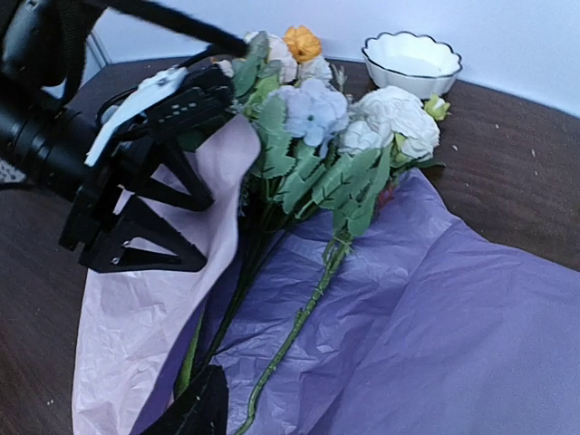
Looking at the spot at <149, 148> and the spot at <237, 279>, the camera sits closer to the spot at <149, 148>.
Looking at the spot at <173, 213> and the spot at <431, 25>, the camera sits closer to the spot at <173, 213>.
Looking through the camera, the spot at <166, 198> is about twenty-four centimetres away.
From the lens, the spot at <325, 115> is about twenty-three centimetres away.
The spot at <63, 349> lies at roughly twenty-three centimetres from the camera.
The segment joining the spot at <431, 25> and the spot at <325, 115> has a length of thirty centimetres.
